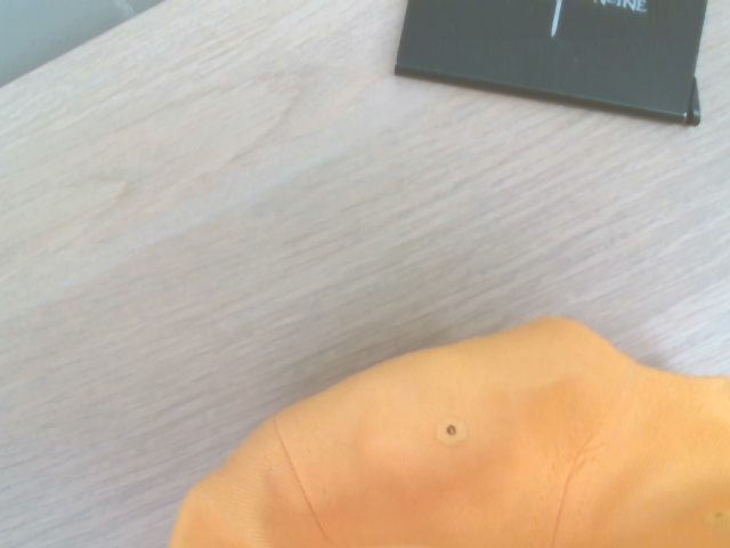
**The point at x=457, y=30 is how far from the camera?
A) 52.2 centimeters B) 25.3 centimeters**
B) 25.3 centimeters

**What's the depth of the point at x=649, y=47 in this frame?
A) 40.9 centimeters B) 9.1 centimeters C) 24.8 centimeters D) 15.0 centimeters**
C) 24.8 centimeters

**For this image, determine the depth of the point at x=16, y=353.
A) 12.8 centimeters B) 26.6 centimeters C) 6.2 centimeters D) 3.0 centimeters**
B) 26.6 centimeters

